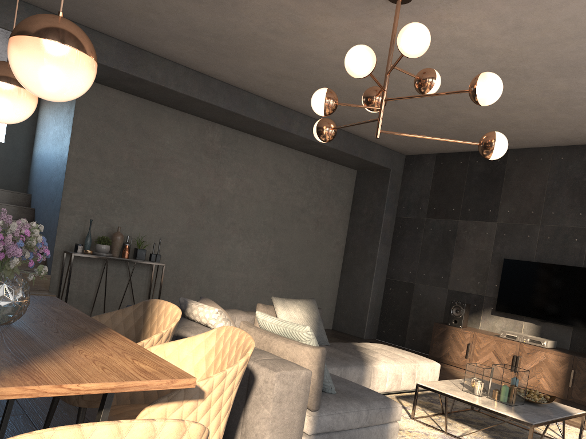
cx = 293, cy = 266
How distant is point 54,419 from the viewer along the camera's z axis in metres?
2.96

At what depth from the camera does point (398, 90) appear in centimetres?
532

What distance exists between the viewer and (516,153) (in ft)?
22.4

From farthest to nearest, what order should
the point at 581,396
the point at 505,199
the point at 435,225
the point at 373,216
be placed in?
the point at 373,216 → the point at 435,225 → the point at 505,199 → the point at 581,396

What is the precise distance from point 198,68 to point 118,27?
102 centimetres

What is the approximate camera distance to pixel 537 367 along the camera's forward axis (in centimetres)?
583

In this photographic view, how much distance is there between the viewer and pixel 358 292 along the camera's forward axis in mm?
8310

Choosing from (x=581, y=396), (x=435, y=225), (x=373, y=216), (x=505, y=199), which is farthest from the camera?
(x=373, y=216)

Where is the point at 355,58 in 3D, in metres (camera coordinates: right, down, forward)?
(0.37, -1.21, 2.95)

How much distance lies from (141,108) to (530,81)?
427 centimetres

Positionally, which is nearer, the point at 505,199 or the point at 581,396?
the point at 581,396

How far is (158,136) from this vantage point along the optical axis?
20.6 ft

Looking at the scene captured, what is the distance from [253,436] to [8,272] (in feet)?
4.78

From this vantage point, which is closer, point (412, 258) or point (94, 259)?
point (94, 259)

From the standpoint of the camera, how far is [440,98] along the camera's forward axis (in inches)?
211

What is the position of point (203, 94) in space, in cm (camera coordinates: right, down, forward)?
(-103, -197, 580)

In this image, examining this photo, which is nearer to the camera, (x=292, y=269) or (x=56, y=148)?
(x=56, y=148)

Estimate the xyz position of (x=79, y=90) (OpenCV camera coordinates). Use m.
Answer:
(-0.63, -0.52, 1.48)

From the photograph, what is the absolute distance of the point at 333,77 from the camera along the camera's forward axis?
525 cm

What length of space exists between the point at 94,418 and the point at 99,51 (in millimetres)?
3698

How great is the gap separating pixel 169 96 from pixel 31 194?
8.01 ft

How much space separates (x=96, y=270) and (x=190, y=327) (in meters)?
3.13

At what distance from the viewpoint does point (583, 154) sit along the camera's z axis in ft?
20.3
